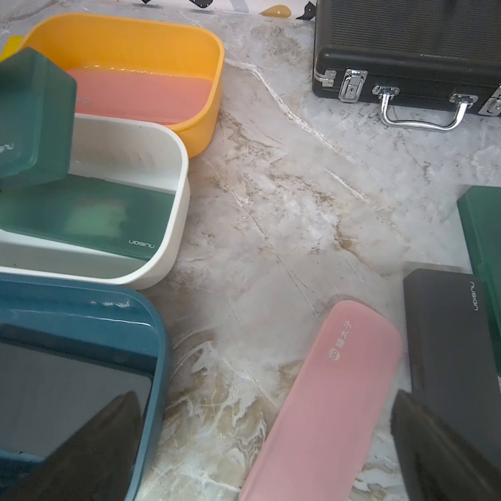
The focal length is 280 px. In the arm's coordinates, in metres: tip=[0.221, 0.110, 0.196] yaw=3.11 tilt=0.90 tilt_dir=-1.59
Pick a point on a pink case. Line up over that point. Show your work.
Pink case: pixel (310, 461)
Going straight down, the gripper lands at: (269, 395)
Error right in the image ≈ 0.034 m
Error up in the image ≈ -0.046 m
Image right, in the arm's axes = (cos(yaw), sin(yaw)) = (cos(3.11), sin(3.11)) = (-1.000, 0.032)
Image up, in the arm's axes = (-sin(yaw), cos(yaw)) = (-0.032, -1.000)
Move = error right × image right + error up × image up = 0.034 × (-1.000, 0.032) + (-0.046) × (-0.032, -1.000) = (-0.033, 0.047) m
New position = tip + move = (0.221, 0.110) + (-0.033, 0.047) = (0.188, 0.157) m
Distance to move = √((-0.033)² + 0.047²) = 0.057 m
Lined up already (within 0.02 m)? 0.057 ≥ 0.02, so no
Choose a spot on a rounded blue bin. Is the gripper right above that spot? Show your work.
Rounded blue bin: pixel (104, 319)
Going straight down, the gripper lands at: (269, 395)
Error right in the image ≈ -0.165 m
Error up in the image ≈ 0.062 m
Image right, in the arm's axes = (cos(yaw), sin(yaw)) = (cos(3.11), sin(3.11)) = (-1.000, 0.032)
Image up, in the arm's axes = (-sin(yaw), cos(yaw)) = (-0.032, -1.000)
Move = error right × image right + error up × image up = -0.165 × (-1.000, 0.032) + 0.062 × (-0.032, -1.000) = (0.163, -0.067) m
New position = tip + move = (0.221, 0.110) + (0.163, -0.067) = (0.384, 0.043) m
Distance to move = √(0.163² + (-0.067)²) = 0.176 m
Lined up (within 0.02 m)? 0.176 ≥ 0.02, so no
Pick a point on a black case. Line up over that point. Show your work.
Black case: pixel (438, 49)
Going straight down, the gripper lands at: (269, 395)
Error right in the image ≈ 0.211 m
Error up in the image ≈ 0.374 m
Image right, in the arm's axes = (cos(yaw), sin(yaw)) = (cos(3.11), sin(3.11)) = (-1.000, 0.032)
Image up, in the arm's axes = (-sin(yaw), cos(yaw)) = (-0.032, -1.000)
Move = error right × image right + error up × image up = 0.211 × (-1.000, 0.032) + 0.374 × (-0.032, -1.000) = (-0.223, -0.367) m
New position = tip + move = (0.221, 0.110) + (-0.223, -0.367) = (-0.002, -0.257) m
Distance to move = √((-0.223)² + (-0.367)²) = 0.429 m
Lined up already (within 0.02 m)? 0.429 ≥ 0.02, so no
